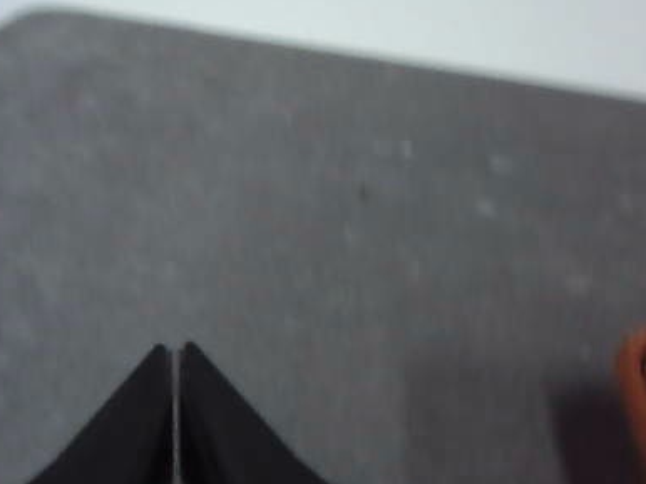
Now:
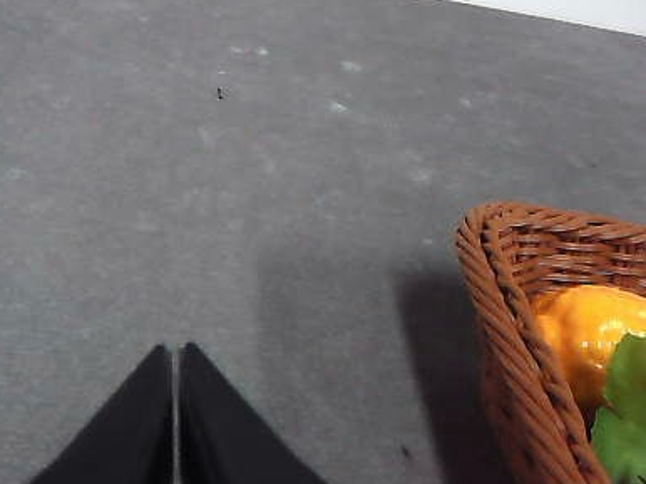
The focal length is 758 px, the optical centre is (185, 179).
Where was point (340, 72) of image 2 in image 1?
[488, 171]
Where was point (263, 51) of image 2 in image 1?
[407, 149]
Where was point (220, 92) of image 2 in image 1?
[364, 192]
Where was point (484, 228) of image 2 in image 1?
[645, 349]
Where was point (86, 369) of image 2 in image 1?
hidden
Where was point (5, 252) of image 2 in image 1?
hidden
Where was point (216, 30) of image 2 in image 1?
[359, 128]
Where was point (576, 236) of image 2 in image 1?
out of view
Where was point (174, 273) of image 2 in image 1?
[321, 376]
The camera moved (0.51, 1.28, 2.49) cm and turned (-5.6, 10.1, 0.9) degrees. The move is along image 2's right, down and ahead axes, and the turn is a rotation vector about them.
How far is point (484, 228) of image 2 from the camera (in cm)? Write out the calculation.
Match in image 1: (645, 349)
Lens distortion: small
Corrected for the turn = (645, 349) rotated by (5.6, -10.1, -0.9) degrees = (475, 256)
Parallax in y = 256 - 228 = 28 px
Pixels from centre = 256 - 179 = 77 px
Depth = (focal length * move down - pixels from centre * move ahead) / parallax = (758 * 1.28 - 77 * 2.49) / 28 = (970.24 - 191.73) / 28 = 778.51 / 28 = 27.8 cm
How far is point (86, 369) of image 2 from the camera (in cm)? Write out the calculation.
Match in image 1: hidden, so can't triangulate
Depth ~ 27.8 cm
